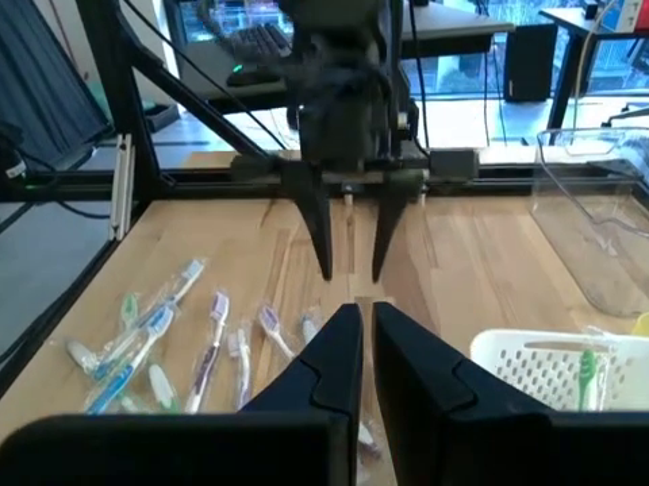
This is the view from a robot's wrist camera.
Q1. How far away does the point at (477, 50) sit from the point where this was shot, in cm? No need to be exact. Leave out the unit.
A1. 103

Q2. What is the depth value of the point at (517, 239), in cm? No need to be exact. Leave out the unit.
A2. 55

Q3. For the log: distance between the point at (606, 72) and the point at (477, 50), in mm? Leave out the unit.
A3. 2734

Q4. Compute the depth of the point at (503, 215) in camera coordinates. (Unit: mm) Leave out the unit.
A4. 603

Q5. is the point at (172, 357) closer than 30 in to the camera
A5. yes

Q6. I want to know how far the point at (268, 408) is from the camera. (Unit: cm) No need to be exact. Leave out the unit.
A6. 6

